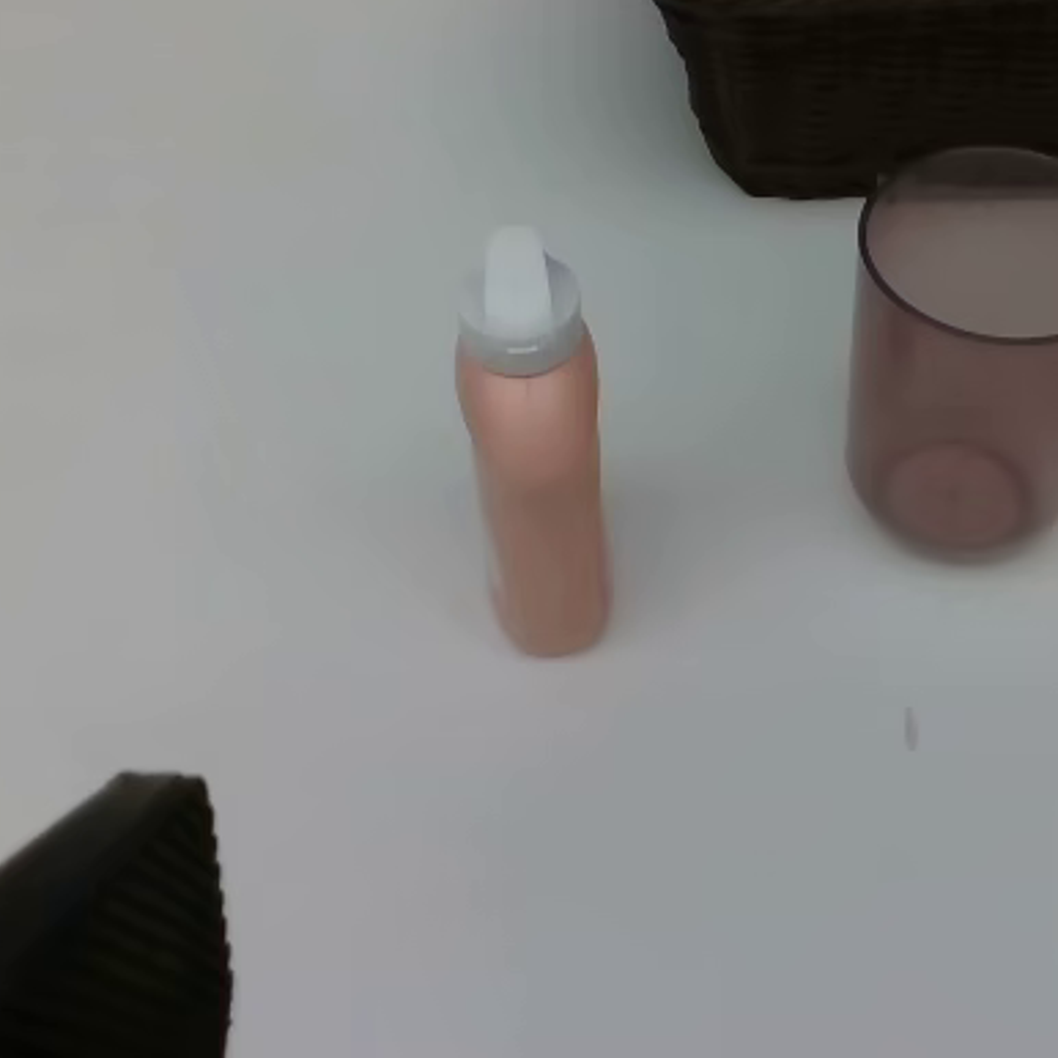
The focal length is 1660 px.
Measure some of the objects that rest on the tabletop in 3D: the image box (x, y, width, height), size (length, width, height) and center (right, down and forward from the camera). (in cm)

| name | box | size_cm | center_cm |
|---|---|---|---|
| pink bottle | [458, 227, 153, 431] | [4.2, 3.1, 11.5] | [0.2, -1.5, 41.0] |

